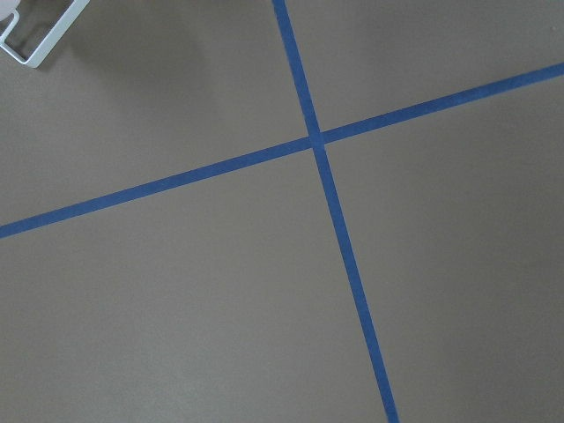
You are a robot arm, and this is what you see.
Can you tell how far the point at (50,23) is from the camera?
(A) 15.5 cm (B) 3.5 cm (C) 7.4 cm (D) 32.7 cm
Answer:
(D)
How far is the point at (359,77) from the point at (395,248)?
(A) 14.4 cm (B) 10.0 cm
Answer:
(A)
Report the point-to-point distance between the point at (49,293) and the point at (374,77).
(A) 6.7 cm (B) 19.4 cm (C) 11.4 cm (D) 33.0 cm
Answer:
(D)
